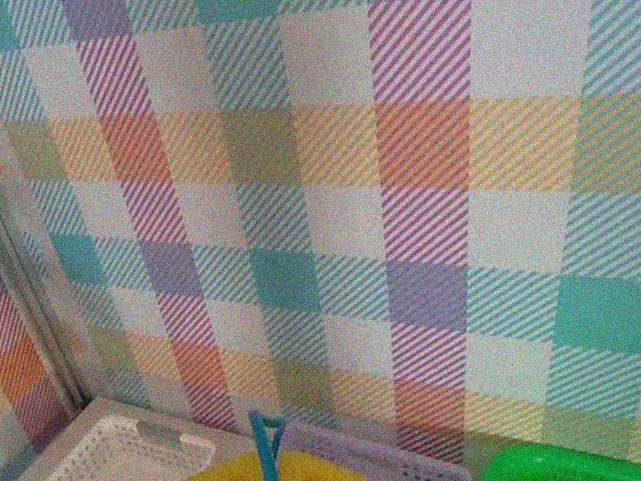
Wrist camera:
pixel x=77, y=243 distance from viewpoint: 807mm
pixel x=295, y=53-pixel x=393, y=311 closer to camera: pixel x=295, y=53
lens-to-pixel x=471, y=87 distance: 514mm
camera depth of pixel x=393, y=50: 521mm
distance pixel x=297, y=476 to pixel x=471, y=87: 485mm
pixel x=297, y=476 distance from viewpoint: 80mm
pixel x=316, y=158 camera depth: 599mm
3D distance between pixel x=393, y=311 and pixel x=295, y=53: 307mm
